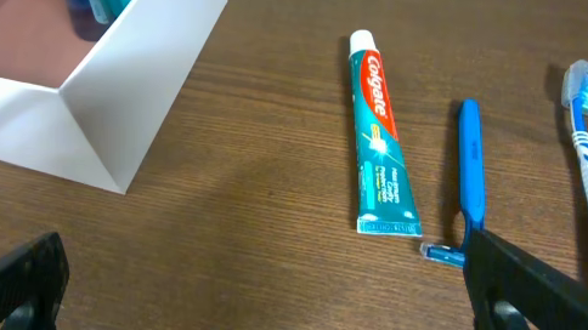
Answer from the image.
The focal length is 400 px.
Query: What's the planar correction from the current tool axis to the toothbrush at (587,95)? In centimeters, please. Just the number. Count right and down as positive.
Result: [21.2, 2.4]
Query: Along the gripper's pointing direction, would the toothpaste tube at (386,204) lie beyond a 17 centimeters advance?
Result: no
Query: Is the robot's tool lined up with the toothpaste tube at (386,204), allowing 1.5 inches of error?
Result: no
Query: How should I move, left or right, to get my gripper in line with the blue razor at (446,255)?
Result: right
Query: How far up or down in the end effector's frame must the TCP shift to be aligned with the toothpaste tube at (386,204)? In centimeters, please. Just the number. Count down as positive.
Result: 6.2
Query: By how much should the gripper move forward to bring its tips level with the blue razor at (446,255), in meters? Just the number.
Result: 0.076
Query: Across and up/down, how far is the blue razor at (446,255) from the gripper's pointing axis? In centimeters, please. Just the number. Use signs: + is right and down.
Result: [9.5, 7.6]
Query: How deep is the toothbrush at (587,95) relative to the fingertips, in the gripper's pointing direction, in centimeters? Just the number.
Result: 16.1
